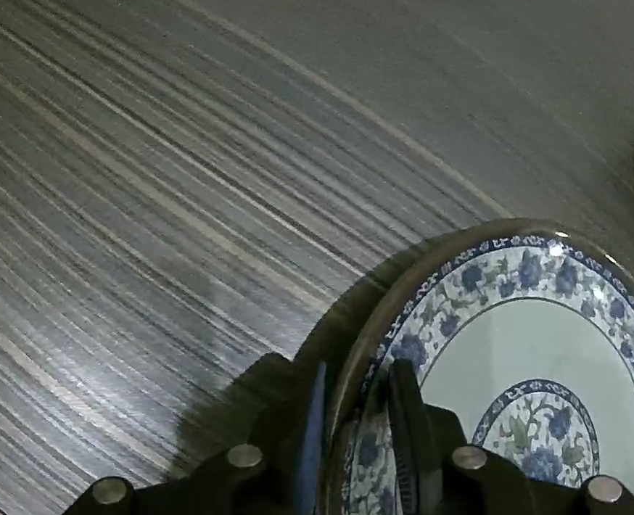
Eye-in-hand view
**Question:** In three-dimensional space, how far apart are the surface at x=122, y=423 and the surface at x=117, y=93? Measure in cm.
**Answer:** 11.6 centimetres

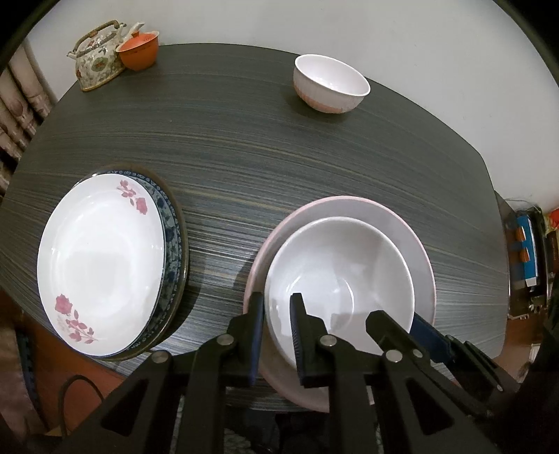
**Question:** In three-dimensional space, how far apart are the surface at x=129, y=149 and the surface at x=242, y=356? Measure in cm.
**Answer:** 26.6 centimetres

